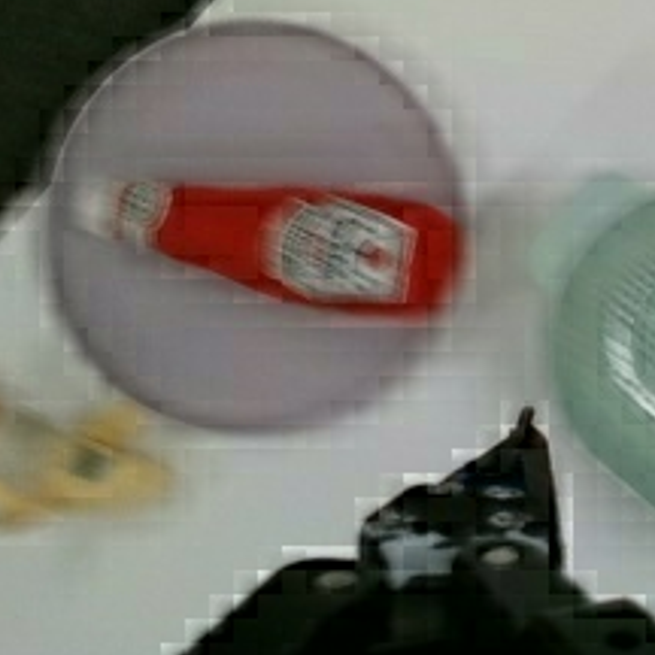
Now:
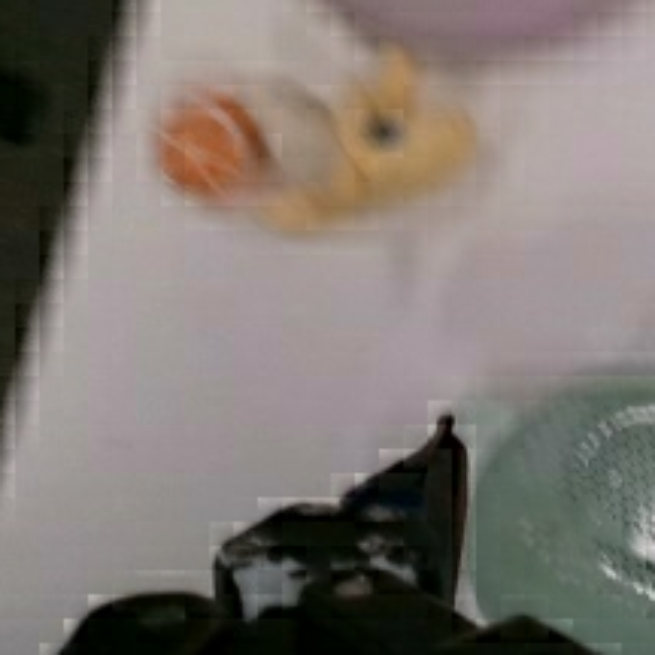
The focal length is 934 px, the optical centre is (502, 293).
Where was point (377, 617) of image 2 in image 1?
on the gripper
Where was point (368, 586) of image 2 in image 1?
on the gripper
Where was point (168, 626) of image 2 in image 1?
on the gripper
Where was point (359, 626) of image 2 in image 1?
on the gripper
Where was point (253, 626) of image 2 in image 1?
on the gripper
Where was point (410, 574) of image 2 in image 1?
on the gripper
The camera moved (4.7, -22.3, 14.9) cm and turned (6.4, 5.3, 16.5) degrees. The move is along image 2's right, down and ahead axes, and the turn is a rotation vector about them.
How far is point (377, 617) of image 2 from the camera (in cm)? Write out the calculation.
In image 1: it moves with the camera, so can't triangulate
Depth by eye ≈ 9.7 cm
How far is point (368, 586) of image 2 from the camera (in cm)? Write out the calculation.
In image 1: it moves with the camera, so can't triangulate
Depth by eye ≈ 10.1 cm
